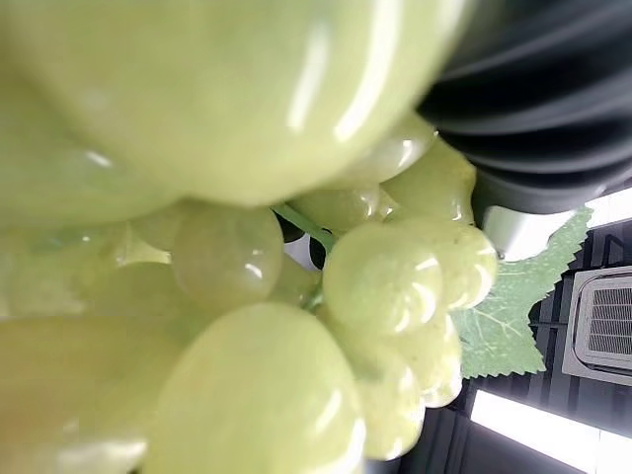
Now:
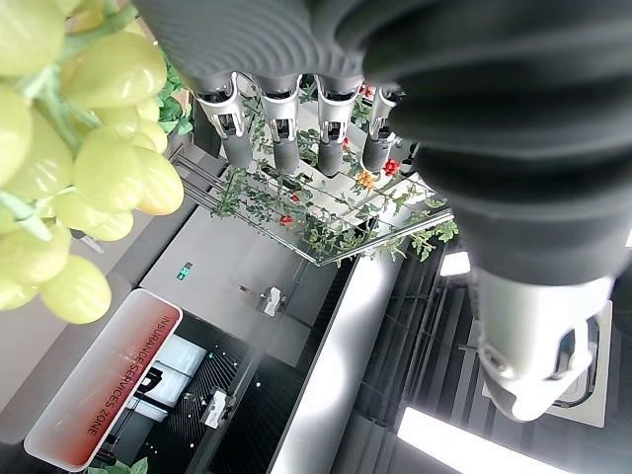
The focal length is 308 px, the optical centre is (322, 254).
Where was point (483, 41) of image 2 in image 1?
on the gripper
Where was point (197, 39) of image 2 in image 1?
moved
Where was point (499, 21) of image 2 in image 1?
on the gripper
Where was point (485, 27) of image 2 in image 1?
on the gripper
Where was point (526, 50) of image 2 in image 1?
on the gripper
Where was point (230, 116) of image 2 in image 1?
moved
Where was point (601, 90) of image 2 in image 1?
on the gripper
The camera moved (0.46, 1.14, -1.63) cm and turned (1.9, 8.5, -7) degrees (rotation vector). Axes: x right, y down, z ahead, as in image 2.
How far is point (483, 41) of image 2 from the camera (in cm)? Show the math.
In image 1: it moves with the camera, so can't triangulate
Estimated depth ~ 5.0 cm
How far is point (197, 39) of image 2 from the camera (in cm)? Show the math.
In image 1: it moved, so can't triangulate
Estimated depth ~ 6.7 cm
